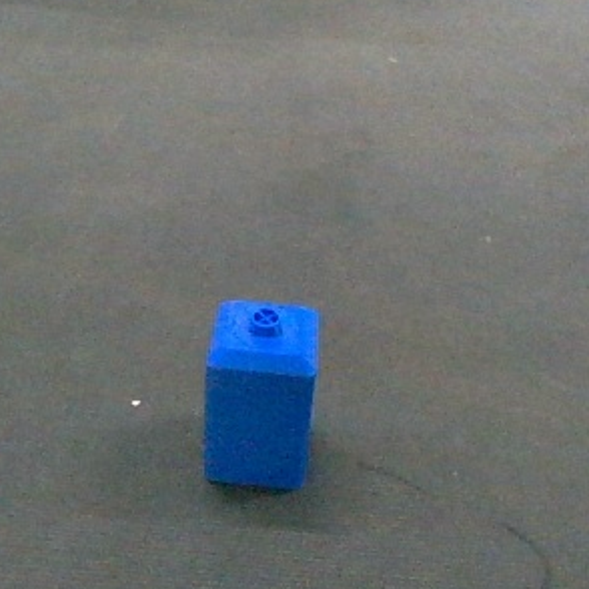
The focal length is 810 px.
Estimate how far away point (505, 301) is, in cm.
49.5
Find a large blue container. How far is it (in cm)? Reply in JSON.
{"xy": [263, 359], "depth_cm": 32.7}
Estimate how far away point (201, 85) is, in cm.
81.3
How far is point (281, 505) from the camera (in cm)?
34.9
